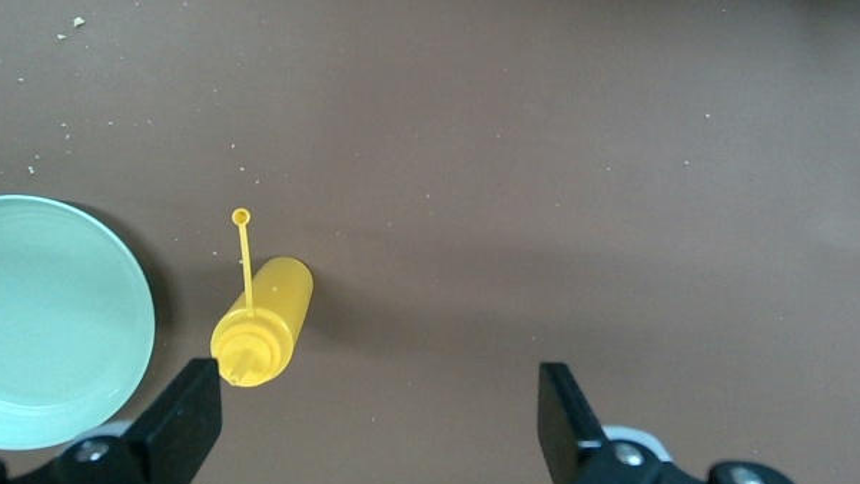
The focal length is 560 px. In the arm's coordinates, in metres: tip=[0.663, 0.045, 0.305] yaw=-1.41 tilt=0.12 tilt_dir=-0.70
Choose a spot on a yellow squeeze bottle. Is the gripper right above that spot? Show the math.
Yellow squeeze bottle: at (264, 322)
Where the gripper would land: (371, 232)
Offset right in the picture ≈ -0.065 m
Offset up in the picture ≈ -0.031 m
Picture right, in the arm's axes = (cos(yaw), sin(yaw)) = (cos(-1.41), sin(-1.41)) = (0.160, -0.987)
Picture up, in the arm's axes = (-sin(yaw), cos(yaw)) = (0.987, 0.160)
Move = offset right * picture right + offset up * picture up = -0.065 * (0.160, -0.987) + (-0.031) * (0.987, 0.160) = (-0.041, 0.059) m
Target = tip + move = (0.663, 0.045) + (-0.041, 0.059) = (0.622, 0.104) m
Distance to move = sqrt((-0.041)^2 + 0.059^2) = 0.072 m
Lined up (within 0.02 m)? 0.072 >= 0.02, so no
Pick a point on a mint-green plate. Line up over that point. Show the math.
Mint-green plate: at (46, 315)
Where the gripper would land: (371, 232)
Offset right in the picture ≈ -0.261 m
Offset up in the picture ≈ -0.060 m
Picture right, in the arm's axes = (cos(yaw), sin(yaw)) = (cos(-1.41), sin(-1.41)) = (0.160, -0.987)
Picture up, in the arm's axes = (-sin(yaw), cos(yaw)) = (0.987, 0.160)
Move = offset right * picture right + offset up * picture up = -0.261 * (0.160, -0.987) + (-0.060) * (0.987, 0.160) = (-0.101, 0.248) m
Target = tip + move = (0.663, 0.045) + (-0.101, 0.248) = (0.562, 0.293) m
Distance to move = sqrt((-0.101)^2 + 0.248^2) = 0.268 m
Lined up before moving (within 0.02 m)? 0.268 >= 0.02, so no
